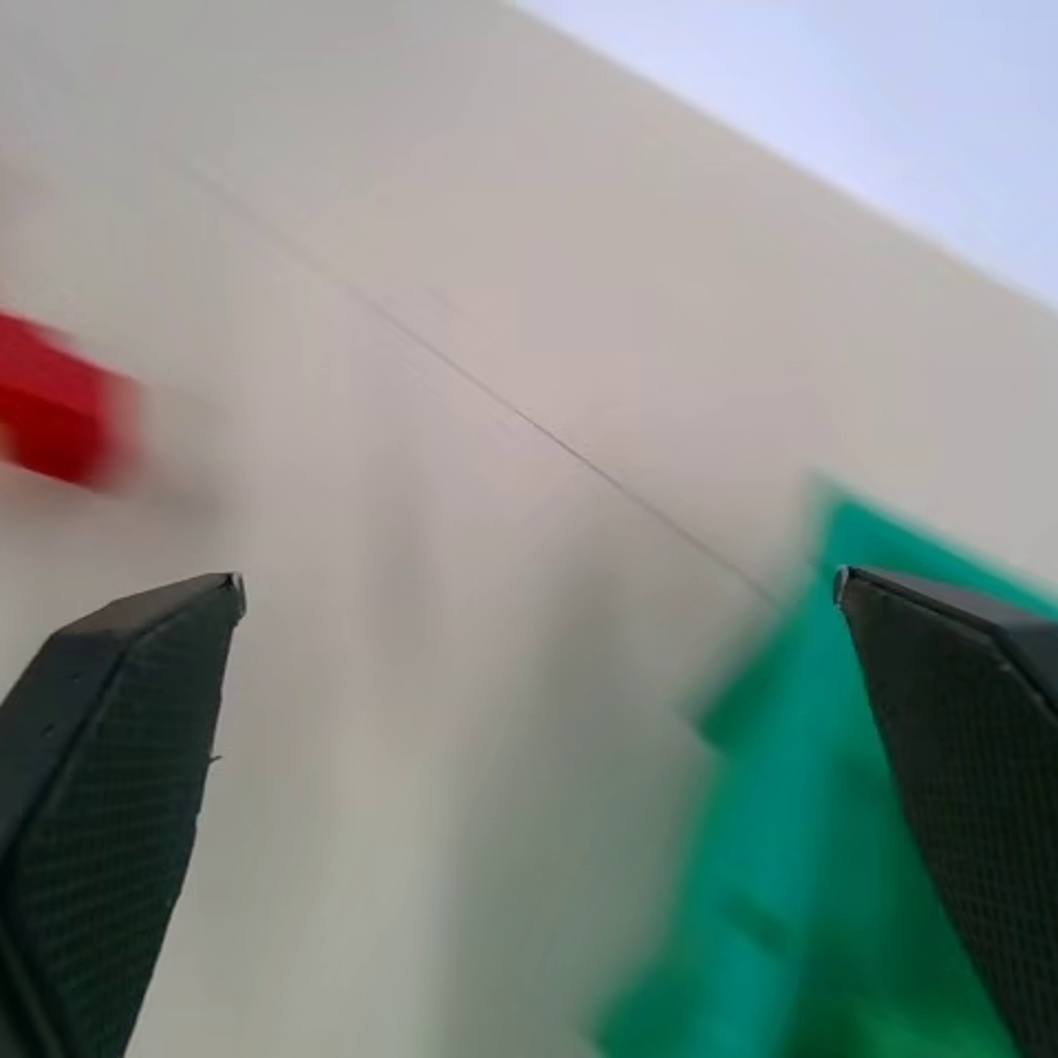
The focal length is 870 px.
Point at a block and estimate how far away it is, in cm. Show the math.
Pixel: (54, 406)
Edge pixels: (18, 463), (59, 338)
Apparent size = √((59 - 18)² + (463 - 338)²) = 132 px
Actual size ≈ 3.6 cm
Depth = focal length × actual size / apparent size = 870 × 3.6 / 132 = 23.7 cm
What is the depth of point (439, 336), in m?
0.353
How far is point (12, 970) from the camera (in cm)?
5.6
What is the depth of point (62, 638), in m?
0.073
